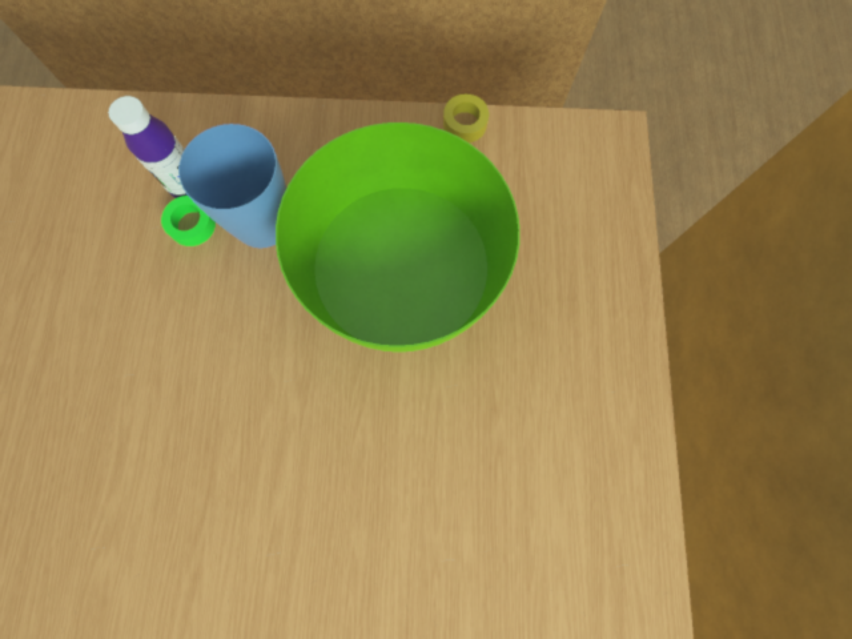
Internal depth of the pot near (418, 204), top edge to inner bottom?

9 cm

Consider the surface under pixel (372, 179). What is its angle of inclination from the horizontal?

77°

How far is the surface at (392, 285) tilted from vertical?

90°

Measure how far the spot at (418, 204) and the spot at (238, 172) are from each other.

20 cm

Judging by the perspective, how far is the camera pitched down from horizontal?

75°

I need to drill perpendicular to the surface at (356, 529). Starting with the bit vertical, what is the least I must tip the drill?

0°

